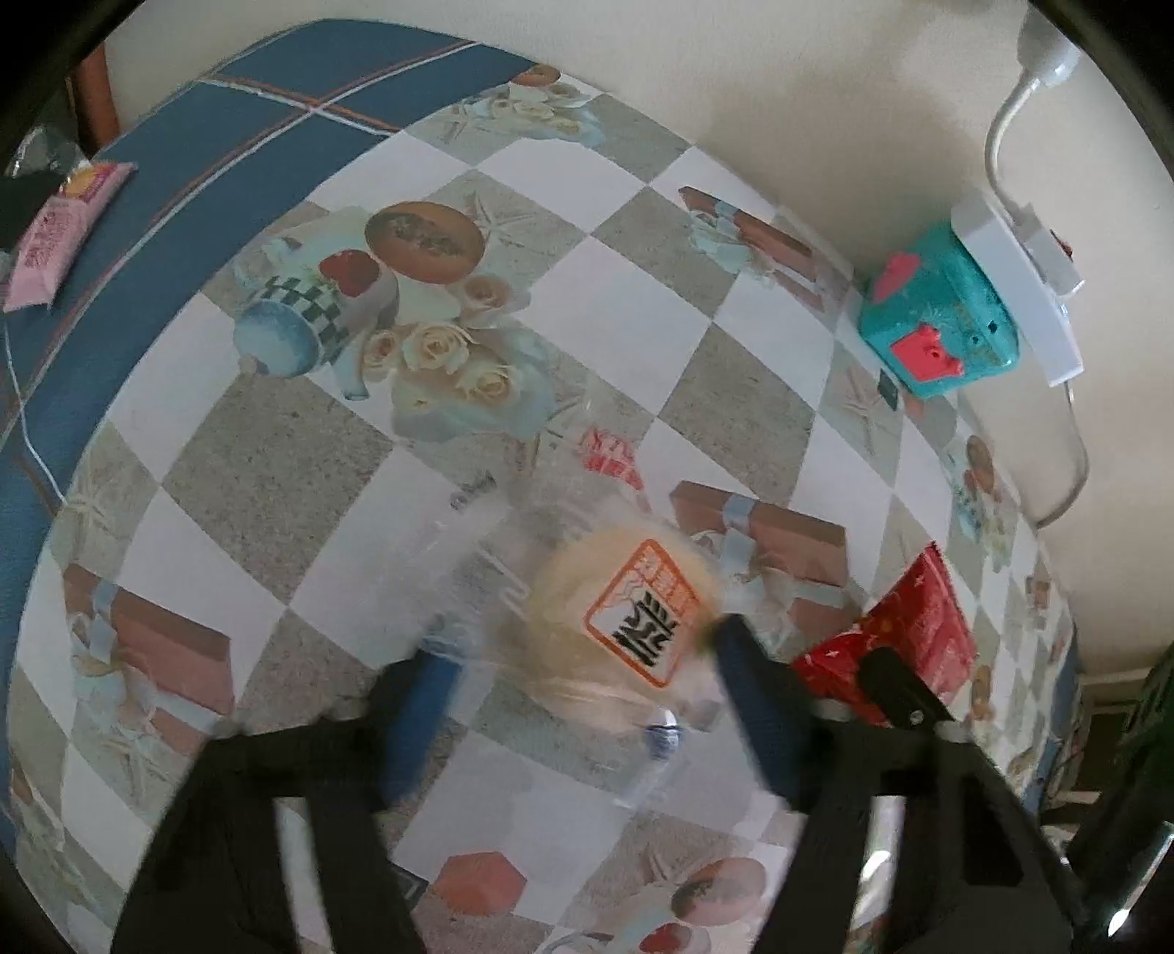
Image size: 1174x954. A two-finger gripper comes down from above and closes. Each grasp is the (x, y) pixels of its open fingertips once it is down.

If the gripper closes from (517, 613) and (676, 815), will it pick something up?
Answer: No

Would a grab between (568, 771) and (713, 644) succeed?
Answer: Yes

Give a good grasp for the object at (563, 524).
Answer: [[570, 749], [632, 484]]

